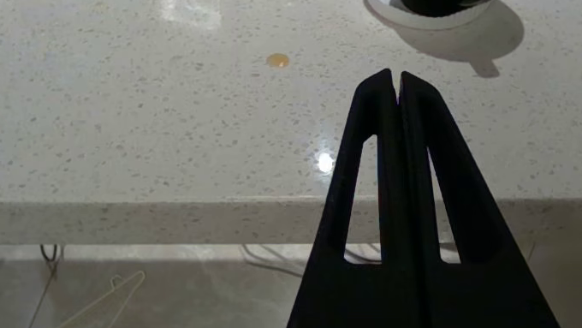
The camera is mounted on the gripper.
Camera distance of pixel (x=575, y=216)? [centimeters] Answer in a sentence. Pixel (x=575, y=216) has a depth from the camera of 28.7 centimeters.
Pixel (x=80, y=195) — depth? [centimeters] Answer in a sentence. The distance between the lens and pixel (x=80, y=195) is 30.7 centimeters.
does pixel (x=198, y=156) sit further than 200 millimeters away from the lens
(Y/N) Y.
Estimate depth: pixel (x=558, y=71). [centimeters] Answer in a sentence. From the viewpoint of this photo, pixel (x=558, y=71) is 34.8 centimeters away.
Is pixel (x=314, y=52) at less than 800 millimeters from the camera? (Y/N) Y.
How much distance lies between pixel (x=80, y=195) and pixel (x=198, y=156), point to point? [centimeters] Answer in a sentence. In the real scene, pixel (x=80, y=195) and pixel (x=198, y=156) are separated by 6.4 centimeters, point to point.
